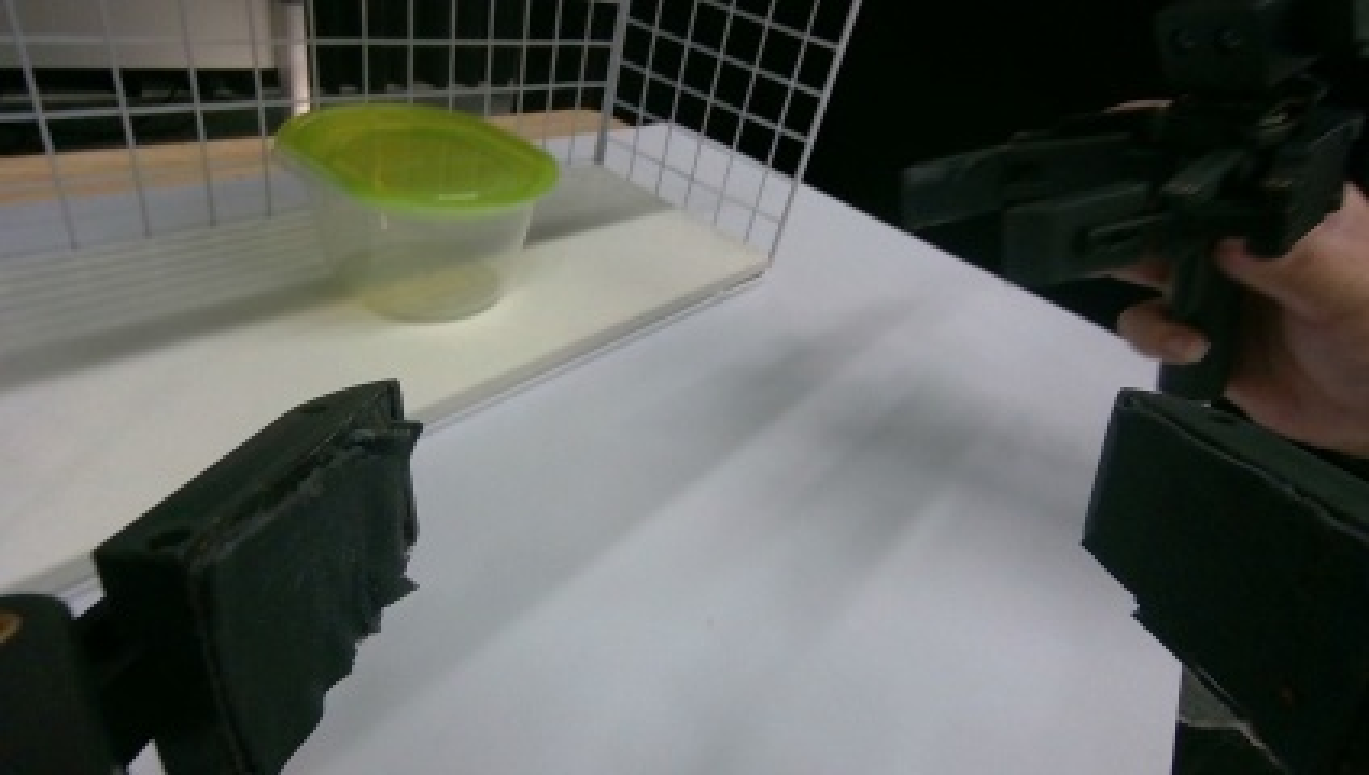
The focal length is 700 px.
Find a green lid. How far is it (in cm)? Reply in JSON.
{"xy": [418, 153], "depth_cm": 30.2}
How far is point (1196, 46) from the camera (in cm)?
22.9
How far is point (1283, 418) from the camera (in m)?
0.272
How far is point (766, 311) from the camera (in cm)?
41.2
